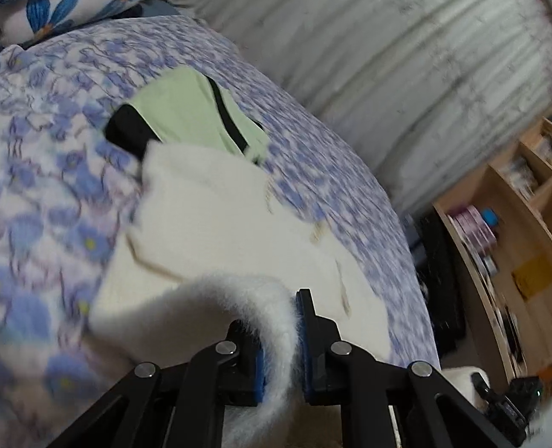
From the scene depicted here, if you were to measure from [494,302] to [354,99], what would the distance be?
1.301m

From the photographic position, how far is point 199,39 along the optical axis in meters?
0.803

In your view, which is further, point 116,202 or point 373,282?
point 373,282

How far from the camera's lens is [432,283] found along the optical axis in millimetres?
1201

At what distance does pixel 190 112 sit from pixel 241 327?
0.454 m

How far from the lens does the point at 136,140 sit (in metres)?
0.330

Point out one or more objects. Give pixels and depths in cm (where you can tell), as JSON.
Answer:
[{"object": "bed", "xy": [24, 198]}, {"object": "wooden bookshelf", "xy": [535, 241]}, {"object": "pale pleated curtain", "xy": [386, 49], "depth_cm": 106.6}, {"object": "cream fuzzy garment", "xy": [237, 241], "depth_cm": 37.4}]

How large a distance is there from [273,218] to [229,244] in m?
0.150

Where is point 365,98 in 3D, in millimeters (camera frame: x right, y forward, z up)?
(492, 1276, 700)

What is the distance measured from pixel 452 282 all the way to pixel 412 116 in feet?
3.109

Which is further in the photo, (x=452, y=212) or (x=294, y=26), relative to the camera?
(x=452, y=212)

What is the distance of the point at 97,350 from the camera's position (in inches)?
6.75

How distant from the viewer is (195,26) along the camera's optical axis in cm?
89.0

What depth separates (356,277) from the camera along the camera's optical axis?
0.595 meters

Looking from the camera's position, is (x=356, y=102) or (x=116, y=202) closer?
(x=116, y=202)

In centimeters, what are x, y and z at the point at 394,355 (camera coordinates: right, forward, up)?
(28.9, 53.6, -31.8)

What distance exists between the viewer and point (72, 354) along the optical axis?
15.0cm

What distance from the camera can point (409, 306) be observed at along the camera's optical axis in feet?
2.568
